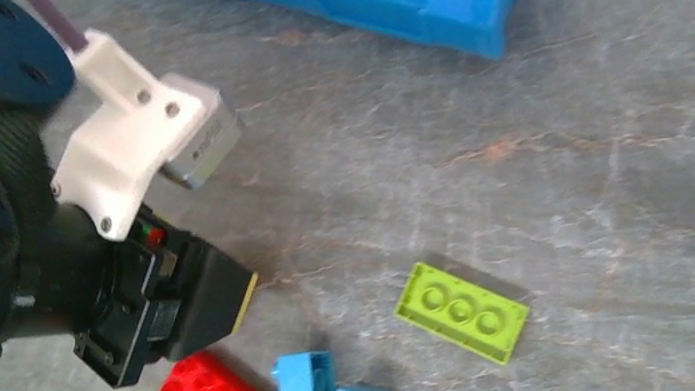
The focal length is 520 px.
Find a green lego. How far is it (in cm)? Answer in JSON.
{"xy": [463, 311], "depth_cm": 28.0}
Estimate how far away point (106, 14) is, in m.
0.409
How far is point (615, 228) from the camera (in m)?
0.273
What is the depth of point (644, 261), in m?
0.266
